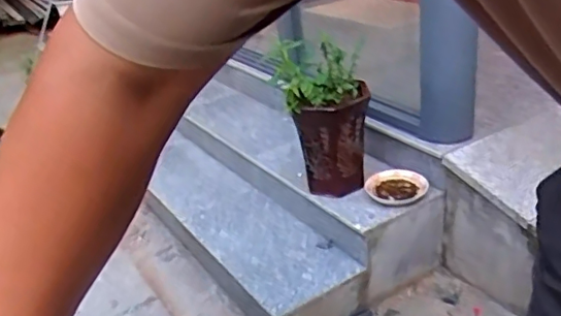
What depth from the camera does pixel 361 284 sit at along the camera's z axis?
5.232 ft

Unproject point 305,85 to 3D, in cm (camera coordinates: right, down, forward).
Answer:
(6.8, -19.6, 157.7)

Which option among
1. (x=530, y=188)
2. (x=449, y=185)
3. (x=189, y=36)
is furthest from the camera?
(x=449, y=185)

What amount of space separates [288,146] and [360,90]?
0.492m

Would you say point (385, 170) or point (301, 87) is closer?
point (301, 87)

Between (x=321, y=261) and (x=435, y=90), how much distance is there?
1.894 feet

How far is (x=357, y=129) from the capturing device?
64.72 inches

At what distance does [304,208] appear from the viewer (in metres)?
1.846

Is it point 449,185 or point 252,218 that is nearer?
point 449,185

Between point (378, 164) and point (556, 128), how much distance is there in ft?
1.679

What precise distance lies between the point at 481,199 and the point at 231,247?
0.747 m

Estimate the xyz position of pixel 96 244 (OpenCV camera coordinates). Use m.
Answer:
(-0.120, 0.056, 0.380)

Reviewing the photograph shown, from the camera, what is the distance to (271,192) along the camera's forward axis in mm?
2077

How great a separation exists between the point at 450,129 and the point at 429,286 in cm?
45.5

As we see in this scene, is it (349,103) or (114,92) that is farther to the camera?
(349,103)

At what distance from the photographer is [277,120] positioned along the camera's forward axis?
237.6 cm

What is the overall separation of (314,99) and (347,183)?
0.294m

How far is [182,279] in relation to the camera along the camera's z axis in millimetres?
753

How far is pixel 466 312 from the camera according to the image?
1583 mm

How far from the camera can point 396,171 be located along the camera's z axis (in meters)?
1.745

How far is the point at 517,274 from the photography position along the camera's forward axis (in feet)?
4.864

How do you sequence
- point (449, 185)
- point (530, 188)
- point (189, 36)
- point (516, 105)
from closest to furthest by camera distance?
point (189, 36) → point (530, 188) → point (449, 185) → point (516, 105)

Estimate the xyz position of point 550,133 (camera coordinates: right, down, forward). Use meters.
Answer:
(0.753, -0.068, 1.631)
